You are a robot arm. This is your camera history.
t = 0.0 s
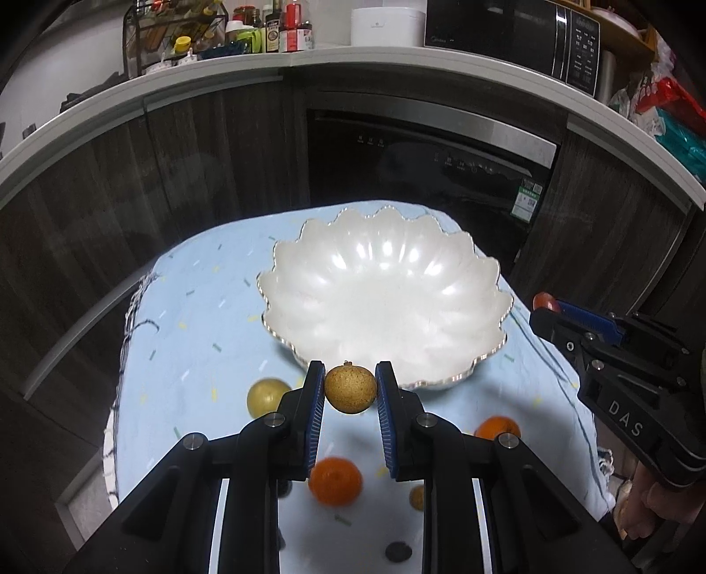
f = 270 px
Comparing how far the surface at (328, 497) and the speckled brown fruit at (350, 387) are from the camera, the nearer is the speckled brown fruit at (350, 387).
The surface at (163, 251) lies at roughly 51cm from the camera.
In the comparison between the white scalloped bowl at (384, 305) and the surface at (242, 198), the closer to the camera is the white scalloped bowl at (384, 305).
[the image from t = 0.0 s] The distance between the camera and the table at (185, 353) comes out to 29cm.
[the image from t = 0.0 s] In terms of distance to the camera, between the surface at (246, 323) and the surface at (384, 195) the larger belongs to the surface at (384, 195).
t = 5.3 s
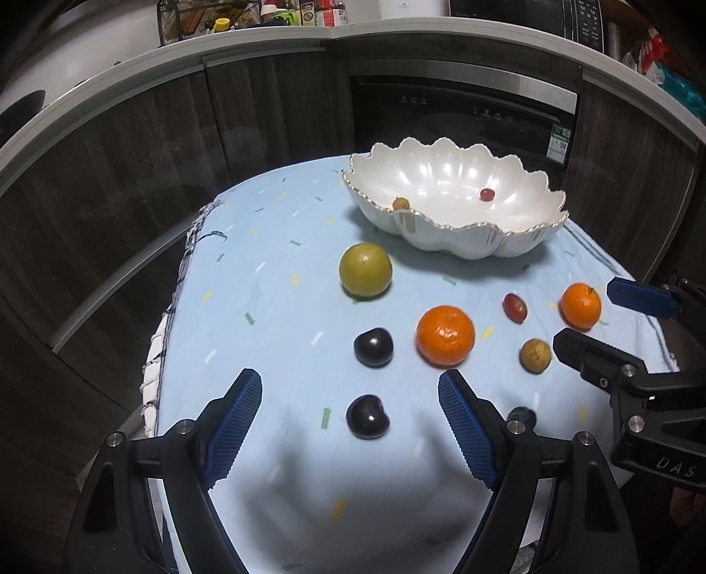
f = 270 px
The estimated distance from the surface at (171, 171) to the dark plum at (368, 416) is 57cm.
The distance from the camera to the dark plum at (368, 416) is 15cm.
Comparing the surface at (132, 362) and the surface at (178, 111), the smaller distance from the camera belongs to the surface at (178, 111).
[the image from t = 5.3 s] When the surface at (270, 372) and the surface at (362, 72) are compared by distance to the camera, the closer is the surface at (270, 372).
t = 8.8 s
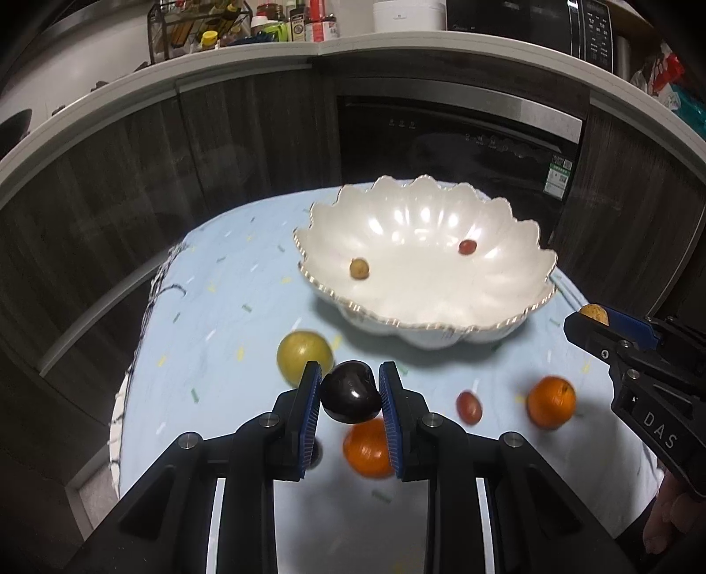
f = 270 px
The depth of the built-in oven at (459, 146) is 48cm.
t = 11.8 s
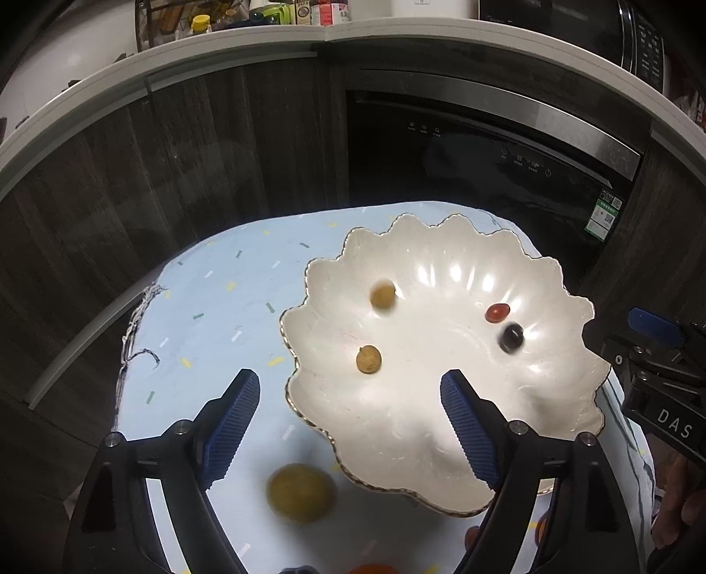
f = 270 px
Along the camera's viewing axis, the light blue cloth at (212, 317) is 29cm out.
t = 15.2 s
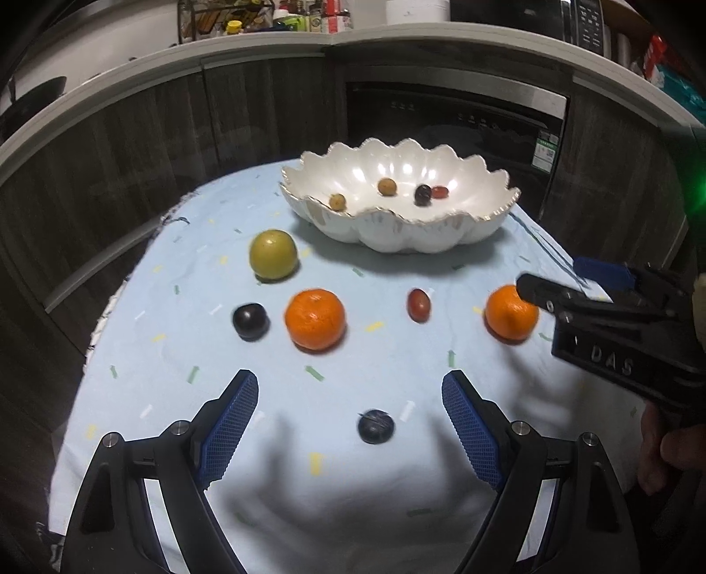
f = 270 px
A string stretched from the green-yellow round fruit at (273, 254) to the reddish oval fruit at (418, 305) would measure 13cm.
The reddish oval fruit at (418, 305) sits 21cm from the camera.
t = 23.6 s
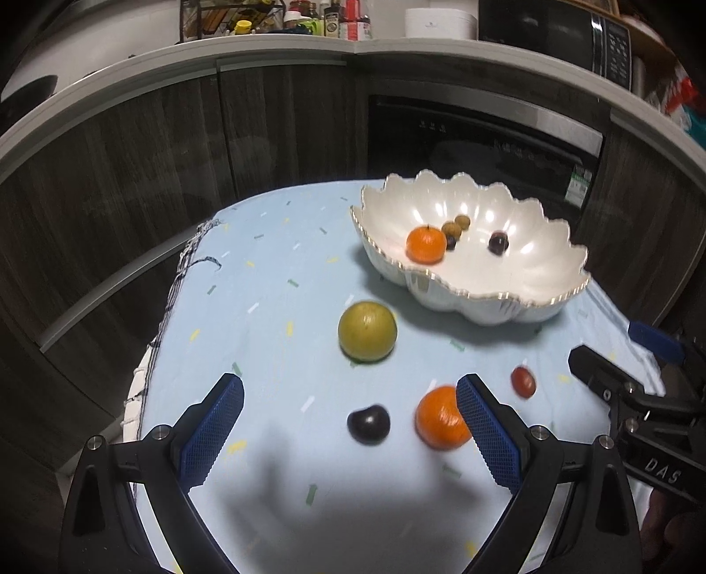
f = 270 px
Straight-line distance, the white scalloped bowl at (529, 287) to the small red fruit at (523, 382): 14cm.
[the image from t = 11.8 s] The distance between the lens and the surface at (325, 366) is 22cm.
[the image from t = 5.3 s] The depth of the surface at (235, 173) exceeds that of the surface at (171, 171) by 13cm.
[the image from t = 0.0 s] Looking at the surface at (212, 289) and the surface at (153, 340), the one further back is the surface at (212, 289).
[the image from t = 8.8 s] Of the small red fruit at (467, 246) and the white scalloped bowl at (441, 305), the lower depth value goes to the white scalloped bowl.
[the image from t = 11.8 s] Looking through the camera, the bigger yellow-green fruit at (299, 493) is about 14cm away.
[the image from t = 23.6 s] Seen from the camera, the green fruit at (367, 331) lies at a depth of 20cm.
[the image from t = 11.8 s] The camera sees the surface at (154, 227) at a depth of 39cm.
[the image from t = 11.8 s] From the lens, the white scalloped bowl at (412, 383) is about 23cm away.
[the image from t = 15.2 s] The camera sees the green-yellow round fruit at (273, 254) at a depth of 24cm.
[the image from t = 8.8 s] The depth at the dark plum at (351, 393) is 11cm.
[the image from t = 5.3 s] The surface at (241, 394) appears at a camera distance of 9cm.
